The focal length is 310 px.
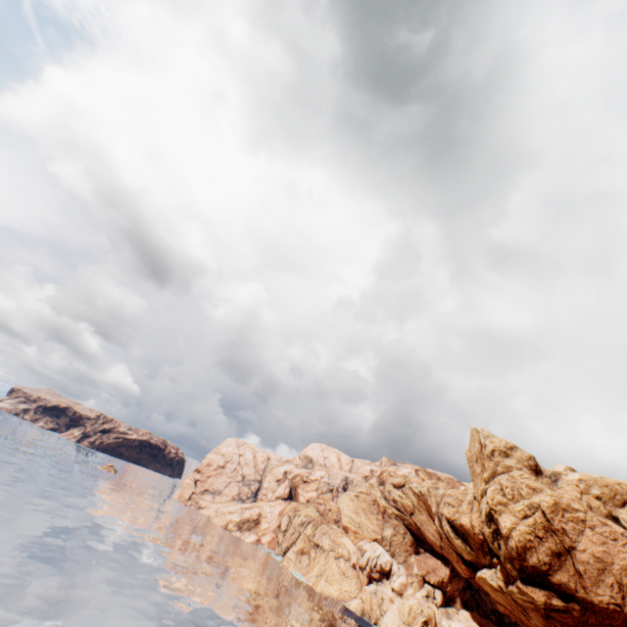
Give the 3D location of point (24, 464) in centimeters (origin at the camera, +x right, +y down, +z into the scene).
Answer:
(-7376, 3856, 7988)

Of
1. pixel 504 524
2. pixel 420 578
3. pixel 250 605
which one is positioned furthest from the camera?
pixel 420 578

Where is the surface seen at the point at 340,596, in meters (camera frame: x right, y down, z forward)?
(6.69, 70.21, 77.88)

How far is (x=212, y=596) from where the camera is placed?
169ft

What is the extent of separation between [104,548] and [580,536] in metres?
74.5

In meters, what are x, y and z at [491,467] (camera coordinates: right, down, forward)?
(34.65, 30.07, 61.09)

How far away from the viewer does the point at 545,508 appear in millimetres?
48062

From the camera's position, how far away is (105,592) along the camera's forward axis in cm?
4059

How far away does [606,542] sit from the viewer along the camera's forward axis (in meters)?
44.5

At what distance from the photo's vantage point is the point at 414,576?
243ft

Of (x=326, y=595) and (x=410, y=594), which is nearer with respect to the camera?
(x=410, y=594)

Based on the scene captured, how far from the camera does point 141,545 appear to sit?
6041 centimetres

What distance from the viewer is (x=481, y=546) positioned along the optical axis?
216 ft

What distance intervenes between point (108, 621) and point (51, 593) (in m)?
7.54

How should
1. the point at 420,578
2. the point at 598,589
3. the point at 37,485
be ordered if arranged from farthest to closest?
the point at 420,578
the point at 37,485
the point at 598,589

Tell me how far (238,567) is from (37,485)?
158 feet

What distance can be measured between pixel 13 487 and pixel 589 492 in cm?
10914

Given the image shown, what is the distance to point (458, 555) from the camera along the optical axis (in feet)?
236

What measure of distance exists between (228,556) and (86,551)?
3664 centimetres

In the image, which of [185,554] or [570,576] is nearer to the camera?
[570,576]

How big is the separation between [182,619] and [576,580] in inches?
2131

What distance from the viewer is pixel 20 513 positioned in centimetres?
5238

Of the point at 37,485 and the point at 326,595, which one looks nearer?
the point at 37,485
